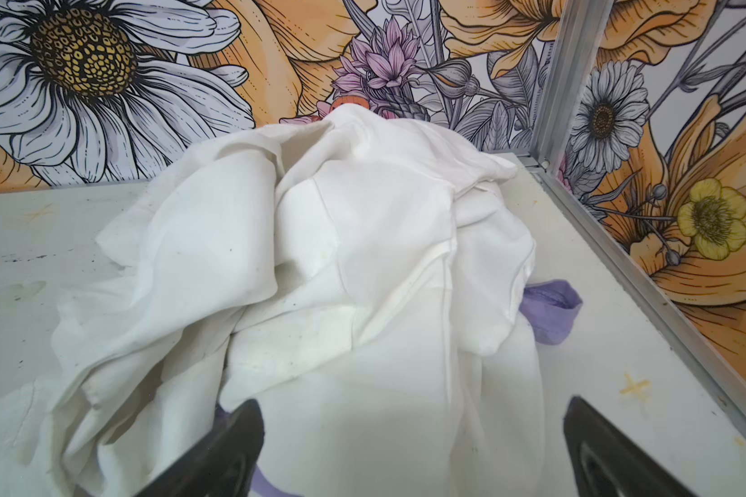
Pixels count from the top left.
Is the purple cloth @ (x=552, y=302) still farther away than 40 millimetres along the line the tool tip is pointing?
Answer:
yes
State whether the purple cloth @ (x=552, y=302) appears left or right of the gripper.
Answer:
Right, that's it.
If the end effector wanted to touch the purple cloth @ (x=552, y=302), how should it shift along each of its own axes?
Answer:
It's 88 millimetres right, 28 millimetres down and 89 millimetres forward in the gripper's frame.
